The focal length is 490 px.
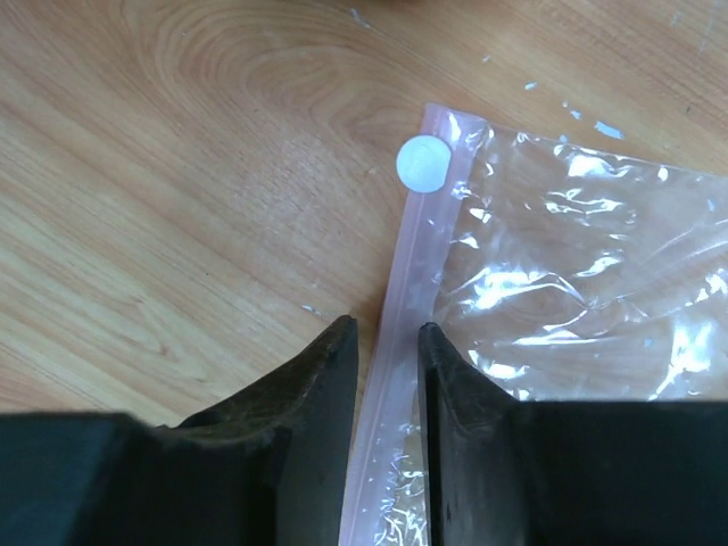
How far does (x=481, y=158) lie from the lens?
141 millimetres

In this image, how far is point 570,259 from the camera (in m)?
0.143

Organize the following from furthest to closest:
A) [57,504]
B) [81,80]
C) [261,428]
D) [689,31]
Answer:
1. [81,80]
2. [689,31]
3. [261,428]
4. [57,504]

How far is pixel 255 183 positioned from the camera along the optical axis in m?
0.150

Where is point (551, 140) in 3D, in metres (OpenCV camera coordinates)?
(0.055, -0.039, 0.138)

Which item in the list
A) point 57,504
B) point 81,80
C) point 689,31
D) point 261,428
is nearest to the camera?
point 57,504

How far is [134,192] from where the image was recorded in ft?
0.506

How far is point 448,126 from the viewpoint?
141mm

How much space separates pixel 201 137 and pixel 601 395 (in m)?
0.146

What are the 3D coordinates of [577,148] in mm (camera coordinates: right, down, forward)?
(63, -37, 138)

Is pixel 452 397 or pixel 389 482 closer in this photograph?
pixel 452 397

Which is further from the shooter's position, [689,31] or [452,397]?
[689,31]

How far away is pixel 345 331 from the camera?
0.135 metres

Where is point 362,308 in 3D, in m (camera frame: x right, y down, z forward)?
(0.000, 0.011, 0.152)

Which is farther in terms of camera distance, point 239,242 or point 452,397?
point 239,242

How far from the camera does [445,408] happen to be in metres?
0.083

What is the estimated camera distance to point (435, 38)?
0.138m

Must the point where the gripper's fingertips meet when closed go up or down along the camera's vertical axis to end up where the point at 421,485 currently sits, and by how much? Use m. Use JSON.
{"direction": "down", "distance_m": 0.053}

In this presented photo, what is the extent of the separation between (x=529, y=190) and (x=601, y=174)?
22mm

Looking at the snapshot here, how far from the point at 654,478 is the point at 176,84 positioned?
155 mm

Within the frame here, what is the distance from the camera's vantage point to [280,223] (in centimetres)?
15.1

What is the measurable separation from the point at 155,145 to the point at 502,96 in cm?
10.4

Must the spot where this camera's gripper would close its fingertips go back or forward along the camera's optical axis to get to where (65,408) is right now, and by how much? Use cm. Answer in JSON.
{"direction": "forward", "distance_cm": 1.9}

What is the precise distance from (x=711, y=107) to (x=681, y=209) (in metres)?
0.030

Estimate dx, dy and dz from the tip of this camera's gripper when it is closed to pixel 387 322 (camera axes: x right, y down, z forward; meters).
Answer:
(0.000, -0.002, 0.002)

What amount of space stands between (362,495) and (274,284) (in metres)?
0.075

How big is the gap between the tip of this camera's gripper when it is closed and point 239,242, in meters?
0.052
